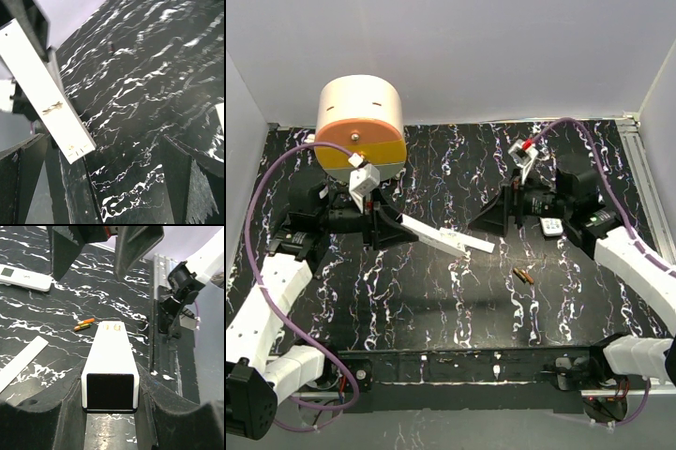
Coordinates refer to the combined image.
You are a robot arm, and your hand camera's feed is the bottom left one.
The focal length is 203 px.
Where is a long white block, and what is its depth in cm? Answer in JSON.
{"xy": [111, 352], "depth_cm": 13.0}
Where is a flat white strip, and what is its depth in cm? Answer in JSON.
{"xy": [15, 366], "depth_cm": 39.2}
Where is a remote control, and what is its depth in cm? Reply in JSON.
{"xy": [22, 277], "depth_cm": 49.5}
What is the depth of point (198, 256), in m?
0.476
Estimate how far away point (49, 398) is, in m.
0.078
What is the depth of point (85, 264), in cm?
62.8
